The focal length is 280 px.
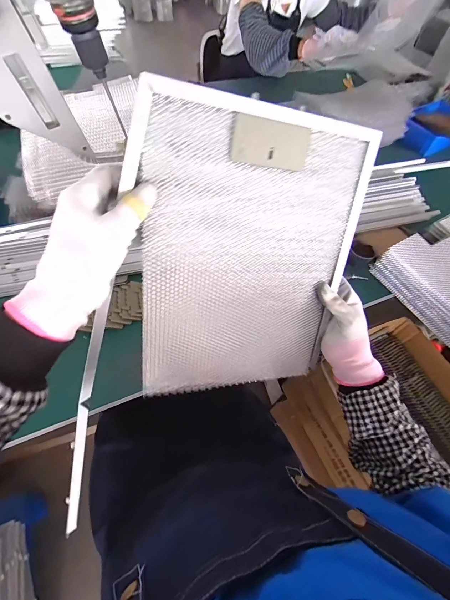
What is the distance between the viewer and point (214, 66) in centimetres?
139.1

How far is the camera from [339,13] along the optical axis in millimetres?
1102

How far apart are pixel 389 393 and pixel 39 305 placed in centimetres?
41.6

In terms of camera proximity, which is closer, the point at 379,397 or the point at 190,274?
the point at 190,274

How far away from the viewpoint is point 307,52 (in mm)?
874

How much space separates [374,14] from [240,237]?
4.421 feet

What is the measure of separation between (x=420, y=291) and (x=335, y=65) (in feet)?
3.943

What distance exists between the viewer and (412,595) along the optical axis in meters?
0.171

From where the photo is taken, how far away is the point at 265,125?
10.61 inches

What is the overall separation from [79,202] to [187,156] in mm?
108

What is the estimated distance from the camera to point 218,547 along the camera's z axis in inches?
9.33

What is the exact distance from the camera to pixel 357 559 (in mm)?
205

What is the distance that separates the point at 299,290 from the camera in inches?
15.00

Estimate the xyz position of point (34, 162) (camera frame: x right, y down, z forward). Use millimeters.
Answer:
(-371, -269, 543)

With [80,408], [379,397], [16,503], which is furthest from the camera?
[16,503]

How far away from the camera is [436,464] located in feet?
1.206

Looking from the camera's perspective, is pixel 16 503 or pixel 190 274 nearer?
pixel 190 274

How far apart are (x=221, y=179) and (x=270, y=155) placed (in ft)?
0.185

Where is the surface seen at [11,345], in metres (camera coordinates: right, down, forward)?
(-0.158, 0.033, 0.206)

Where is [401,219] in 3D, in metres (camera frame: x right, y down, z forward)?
(0.468, -0.214, 0.739)

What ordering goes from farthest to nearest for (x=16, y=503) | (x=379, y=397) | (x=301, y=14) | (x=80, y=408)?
(x=301, y=14) → (x=16, y=503) → (x=379, y=397) → (x=80, y=408)

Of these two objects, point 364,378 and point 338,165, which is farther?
point 364,378

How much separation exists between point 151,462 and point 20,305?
1.493ft
